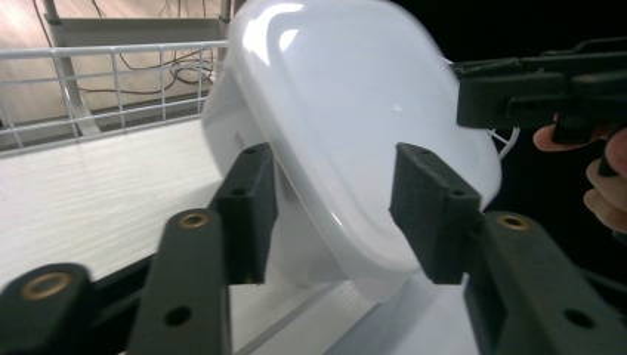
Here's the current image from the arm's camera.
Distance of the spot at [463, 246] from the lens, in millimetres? 81 mm.
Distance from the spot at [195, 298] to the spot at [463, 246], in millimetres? 64 mm.
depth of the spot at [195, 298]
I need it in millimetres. 55 mm.
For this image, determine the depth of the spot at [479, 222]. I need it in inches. 3.1 in.
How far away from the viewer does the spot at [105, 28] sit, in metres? 1.357 m.
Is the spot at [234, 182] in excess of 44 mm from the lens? Yep.
